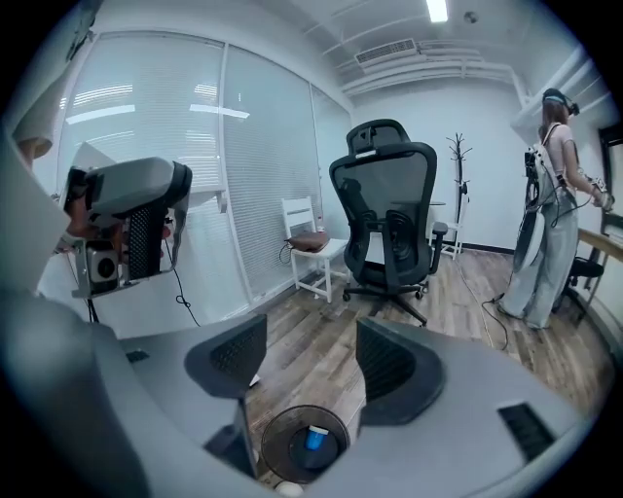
I'm trying to tell which is farther from the camera, the point at (354, 260) or the point at (275, 230). Answer in a sentence.

Of the point at (354, 260) and the point at (275, 230), the camera is farther from the point at (275, 230).

Give me the range from the camera to the point at (429, 317). Answer in a sentence.

The z-distance from the camera to the point at (429, 317) is 83 cm.

Which one is farther, camera-wise: the point at (224, 290) or the point at (389, 122)? Answer in a sentence.

In this photo, of the point at (224, 290) and the point at (389, 122), the more distant one is the point at (224, 290).

Please tell me the depth of the point at (341, 200) as seen from the camera. Answer in a sentence.

The z-distance from the camera to the point at (341, 200) is 83 cm.

Could you estimate how far the point at (417, 313) is from the camera? Answer in a sentence.

The point at (417, 313) is at a depth of 77 cm.

